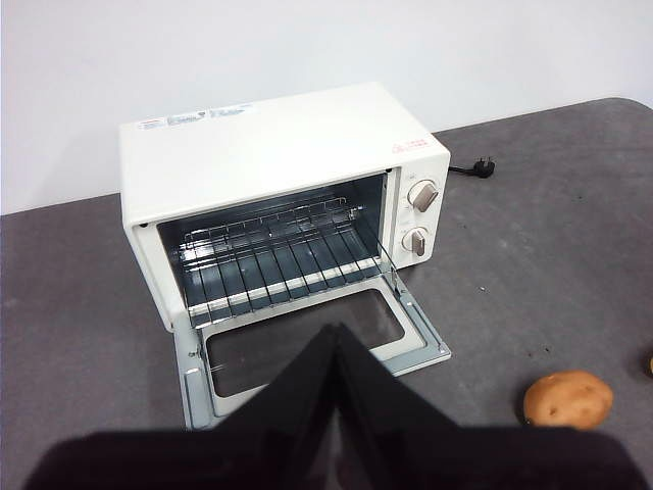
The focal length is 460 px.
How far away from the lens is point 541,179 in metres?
0.836

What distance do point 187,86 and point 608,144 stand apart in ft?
2.614

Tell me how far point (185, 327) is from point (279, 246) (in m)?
0.174

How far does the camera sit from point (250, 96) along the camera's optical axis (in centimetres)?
78.7

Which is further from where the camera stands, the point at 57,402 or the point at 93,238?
the point at 93,238

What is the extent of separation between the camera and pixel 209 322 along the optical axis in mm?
547

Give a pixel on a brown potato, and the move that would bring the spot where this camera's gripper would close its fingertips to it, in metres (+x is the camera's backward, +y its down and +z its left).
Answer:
[568,399], offset (-0.342, 0.124, -0.233)

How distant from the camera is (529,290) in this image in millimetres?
644

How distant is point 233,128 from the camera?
57.1 cm

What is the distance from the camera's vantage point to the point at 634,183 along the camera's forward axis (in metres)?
0.823

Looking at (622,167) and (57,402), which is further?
(622,167)

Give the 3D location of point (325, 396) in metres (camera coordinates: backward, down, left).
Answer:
(-0.103, 0.033, 0.002)

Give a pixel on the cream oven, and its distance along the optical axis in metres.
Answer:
[275, 195], 0.485 metres

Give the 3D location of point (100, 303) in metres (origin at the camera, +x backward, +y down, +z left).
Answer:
(-0.636, 0.079, 0.320)

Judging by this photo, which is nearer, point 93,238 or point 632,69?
point 93,238

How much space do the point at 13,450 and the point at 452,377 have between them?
0.487 m

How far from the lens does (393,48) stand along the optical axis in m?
0.814

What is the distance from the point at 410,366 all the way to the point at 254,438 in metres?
0.476

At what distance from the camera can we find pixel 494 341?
22.96 inches
